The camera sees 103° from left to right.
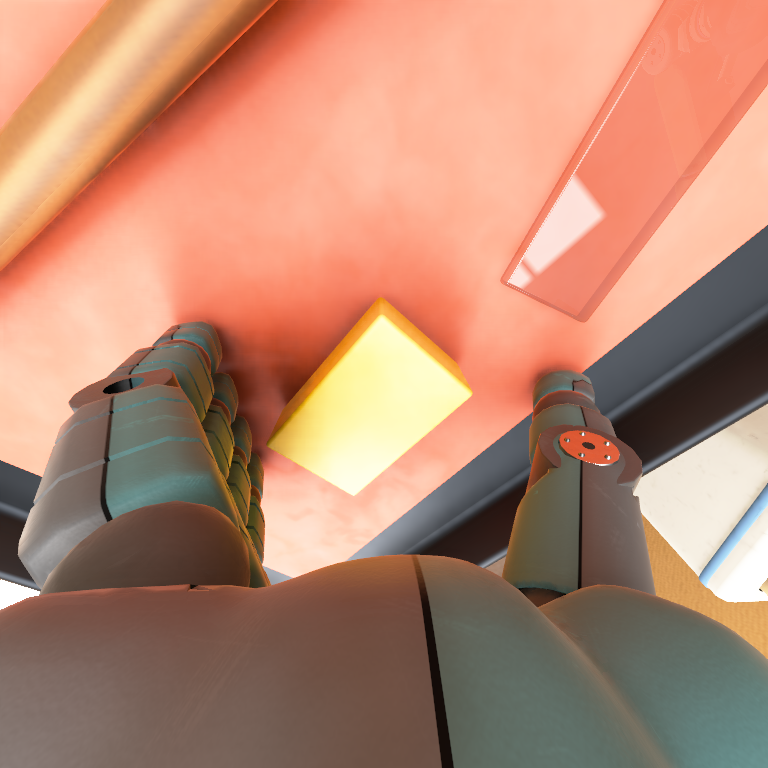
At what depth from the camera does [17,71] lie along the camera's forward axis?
110mm

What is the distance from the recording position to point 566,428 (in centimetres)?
11.9

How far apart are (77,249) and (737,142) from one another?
0.29 m

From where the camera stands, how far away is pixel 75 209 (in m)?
0.13

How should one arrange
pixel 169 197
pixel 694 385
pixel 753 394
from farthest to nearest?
1. pixel 694 385
2. pixel 753 394
3. pixel 169 197

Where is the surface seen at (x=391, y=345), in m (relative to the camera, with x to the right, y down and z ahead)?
(0.003, -0.016, 0.128)

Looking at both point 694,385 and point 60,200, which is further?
point 694,385

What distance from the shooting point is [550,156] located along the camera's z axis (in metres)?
0.12

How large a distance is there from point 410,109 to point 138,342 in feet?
0.56

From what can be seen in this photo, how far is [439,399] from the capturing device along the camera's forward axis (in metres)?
0.14

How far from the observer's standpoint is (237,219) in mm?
134

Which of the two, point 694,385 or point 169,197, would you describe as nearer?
point 169,197

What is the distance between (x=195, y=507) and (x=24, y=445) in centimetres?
24.2

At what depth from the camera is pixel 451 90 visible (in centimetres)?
11.5

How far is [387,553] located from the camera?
0.872ft

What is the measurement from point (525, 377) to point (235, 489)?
16.0cm

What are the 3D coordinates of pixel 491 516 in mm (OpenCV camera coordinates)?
(81, 100, 228)

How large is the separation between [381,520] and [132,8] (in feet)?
0.87

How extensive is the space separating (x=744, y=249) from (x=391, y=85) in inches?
7.38

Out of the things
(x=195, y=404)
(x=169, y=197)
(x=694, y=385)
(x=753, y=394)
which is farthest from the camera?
(x=694, y=385)

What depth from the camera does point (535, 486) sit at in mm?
101

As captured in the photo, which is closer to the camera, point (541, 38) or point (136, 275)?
point (541, 38)

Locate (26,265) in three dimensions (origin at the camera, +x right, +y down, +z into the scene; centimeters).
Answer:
(-16.7, -5.5, 14.1)
